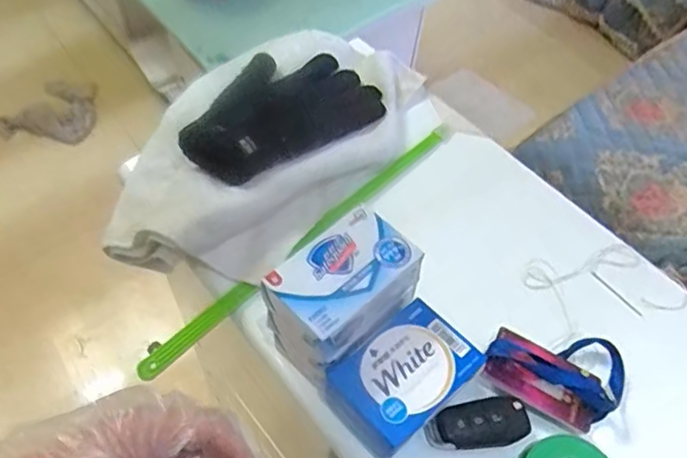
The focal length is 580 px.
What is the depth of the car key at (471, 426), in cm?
43.5
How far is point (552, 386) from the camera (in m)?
0.444
